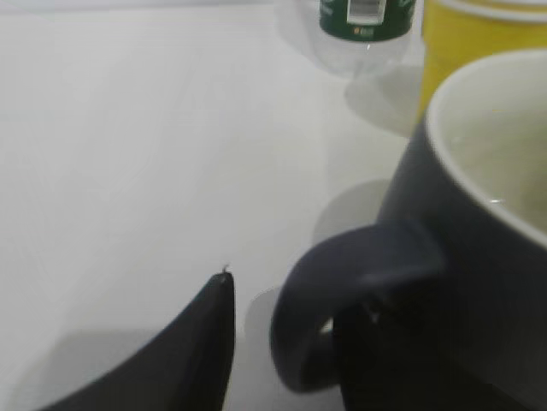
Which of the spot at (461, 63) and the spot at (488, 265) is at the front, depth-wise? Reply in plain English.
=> The spot at (488, 265) is nearer.
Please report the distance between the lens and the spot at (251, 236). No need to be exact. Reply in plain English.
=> 17 cm.
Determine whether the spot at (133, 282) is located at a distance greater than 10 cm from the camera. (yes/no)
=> yes
